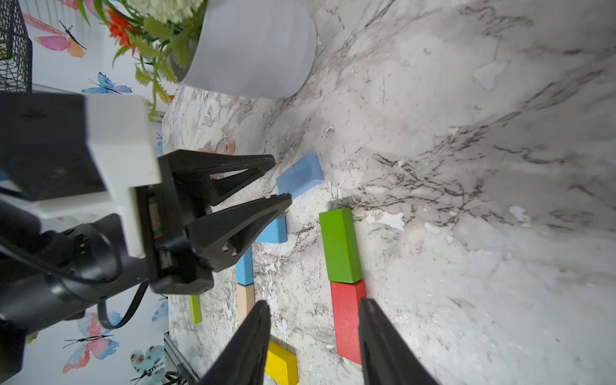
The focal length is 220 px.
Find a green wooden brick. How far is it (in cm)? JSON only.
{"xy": [337, 227], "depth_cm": 19.5}
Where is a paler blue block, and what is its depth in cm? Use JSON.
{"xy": [244, 278], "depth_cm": 31.8}
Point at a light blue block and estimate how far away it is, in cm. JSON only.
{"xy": [274, 233], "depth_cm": 26.3}
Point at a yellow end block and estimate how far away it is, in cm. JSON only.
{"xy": [281, 364], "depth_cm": 25.4}
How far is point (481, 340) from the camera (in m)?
0.134
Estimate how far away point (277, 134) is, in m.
0.283
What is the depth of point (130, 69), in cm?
59.3
